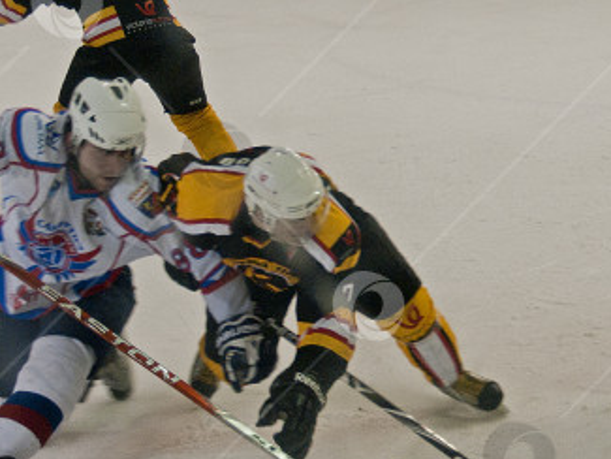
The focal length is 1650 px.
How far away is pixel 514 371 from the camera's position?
3.95 metres

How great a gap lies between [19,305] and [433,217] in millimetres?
1867

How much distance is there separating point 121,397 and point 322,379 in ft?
2.64

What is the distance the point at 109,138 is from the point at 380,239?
0.65 meters

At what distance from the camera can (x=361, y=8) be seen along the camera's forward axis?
30.0 ft

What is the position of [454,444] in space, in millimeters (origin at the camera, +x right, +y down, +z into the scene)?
(321, 467, 3578)

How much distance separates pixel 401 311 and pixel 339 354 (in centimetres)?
31

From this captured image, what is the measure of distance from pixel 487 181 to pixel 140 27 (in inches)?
49.7

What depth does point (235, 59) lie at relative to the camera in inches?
317

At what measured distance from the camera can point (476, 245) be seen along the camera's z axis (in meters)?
4.88

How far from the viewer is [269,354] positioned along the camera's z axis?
351cm

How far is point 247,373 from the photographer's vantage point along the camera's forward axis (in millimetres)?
3445

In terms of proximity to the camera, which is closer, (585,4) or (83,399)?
(83,399)

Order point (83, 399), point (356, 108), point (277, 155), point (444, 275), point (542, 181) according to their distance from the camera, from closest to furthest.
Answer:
point (277, 155) < point (83, 399) < point (444, 275) < point (542, 181) < point (356, 108)

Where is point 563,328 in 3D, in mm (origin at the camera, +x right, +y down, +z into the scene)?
(659, 254, 4200)

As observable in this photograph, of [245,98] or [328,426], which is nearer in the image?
[328,426]

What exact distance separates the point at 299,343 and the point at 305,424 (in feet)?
0.64

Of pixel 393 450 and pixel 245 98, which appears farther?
pixel 245 98

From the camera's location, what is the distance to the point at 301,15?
9040 mm

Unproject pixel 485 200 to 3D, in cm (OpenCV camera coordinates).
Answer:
(58, -9, 533)

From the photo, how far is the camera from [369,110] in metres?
6.74

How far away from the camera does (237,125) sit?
6763 millimetres

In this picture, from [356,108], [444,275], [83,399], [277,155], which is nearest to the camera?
[277,155]
